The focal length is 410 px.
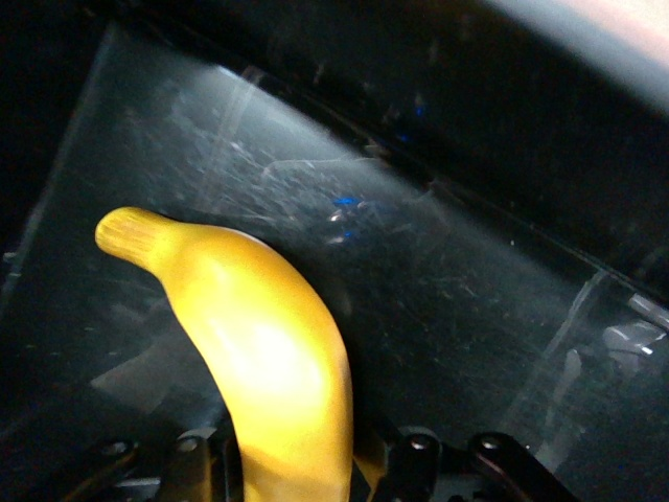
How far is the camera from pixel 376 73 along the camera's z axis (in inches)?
4.93

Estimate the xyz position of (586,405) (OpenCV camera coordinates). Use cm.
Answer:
(9.6, 5.7, 15.4)

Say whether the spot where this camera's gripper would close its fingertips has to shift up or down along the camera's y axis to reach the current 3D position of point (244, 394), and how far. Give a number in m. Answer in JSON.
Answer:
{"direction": "up", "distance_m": 0.025}

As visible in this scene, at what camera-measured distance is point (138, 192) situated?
0.484 feet

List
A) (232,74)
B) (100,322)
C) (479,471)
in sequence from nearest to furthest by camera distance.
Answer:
(479,471), (232,74), (100,322)

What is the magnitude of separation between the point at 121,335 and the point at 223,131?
89 mm

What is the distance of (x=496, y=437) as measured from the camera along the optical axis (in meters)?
0.119

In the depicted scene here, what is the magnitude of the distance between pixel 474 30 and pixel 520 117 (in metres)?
0.029

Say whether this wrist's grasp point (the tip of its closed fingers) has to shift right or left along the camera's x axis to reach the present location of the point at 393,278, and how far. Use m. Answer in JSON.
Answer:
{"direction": "right", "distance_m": 0.031}

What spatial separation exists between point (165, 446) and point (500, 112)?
0.139m

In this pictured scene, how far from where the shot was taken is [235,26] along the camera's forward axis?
0.130 metres

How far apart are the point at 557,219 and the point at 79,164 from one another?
0.171 meters

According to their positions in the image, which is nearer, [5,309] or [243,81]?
[243,81]

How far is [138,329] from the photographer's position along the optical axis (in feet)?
0.519

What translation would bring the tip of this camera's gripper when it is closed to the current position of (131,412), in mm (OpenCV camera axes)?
(-75, 2, 1)

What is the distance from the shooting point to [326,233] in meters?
0.147

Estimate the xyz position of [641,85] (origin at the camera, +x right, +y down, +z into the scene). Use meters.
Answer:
(0.082, -0.046, 0.108)

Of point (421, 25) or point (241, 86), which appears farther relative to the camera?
point (241, 86)

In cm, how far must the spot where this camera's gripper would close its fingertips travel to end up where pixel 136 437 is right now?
7.4

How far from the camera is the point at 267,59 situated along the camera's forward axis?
0.442 feet

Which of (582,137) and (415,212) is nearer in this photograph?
(582,137)

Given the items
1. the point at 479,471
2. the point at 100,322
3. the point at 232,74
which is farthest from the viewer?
the point at 100,322

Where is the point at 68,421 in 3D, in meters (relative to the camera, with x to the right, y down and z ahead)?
(-0.112, 0.069, 0.168)

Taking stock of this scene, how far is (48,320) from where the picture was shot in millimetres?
159

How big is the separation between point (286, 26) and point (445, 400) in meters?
0.143

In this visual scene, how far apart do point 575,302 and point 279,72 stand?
133 millimetres

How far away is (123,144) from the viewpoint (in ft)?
0.474
